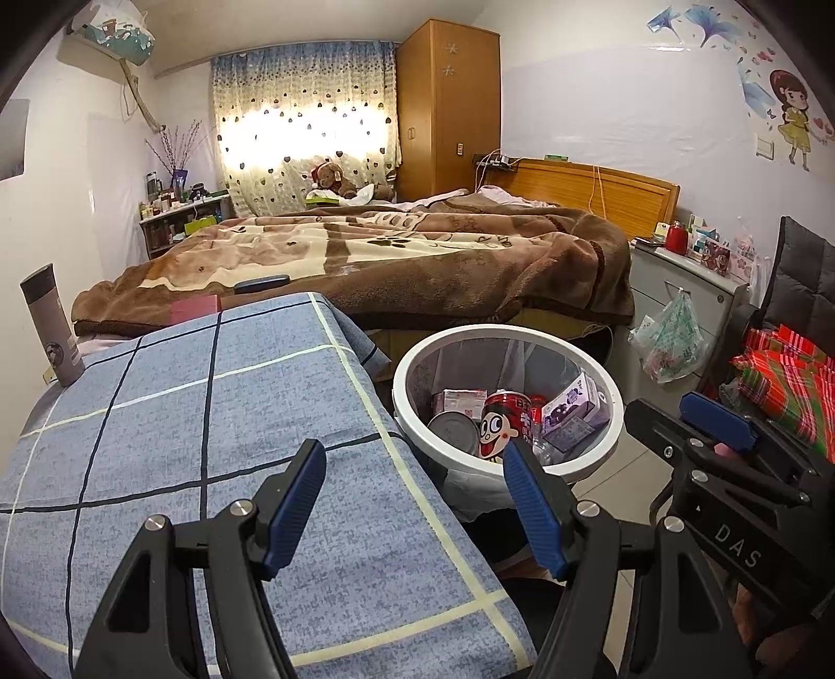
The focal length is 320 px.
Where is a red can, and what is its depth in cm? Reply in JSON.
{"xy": [505, 416], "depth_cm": 27.4}
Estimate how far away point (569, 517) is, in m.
0.070
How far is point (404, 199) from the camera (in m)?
2.448
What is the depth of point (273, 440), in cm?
25.1
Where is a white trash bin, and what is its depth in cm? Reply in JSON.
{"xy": [468, 356], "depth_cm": 41.0}
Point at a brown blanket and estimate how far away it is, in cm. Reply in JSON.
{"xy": [468, 260], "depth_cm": 78.2}
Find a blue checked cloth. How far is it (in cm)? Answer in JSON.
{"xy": [175, 423], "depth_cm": 25.8}
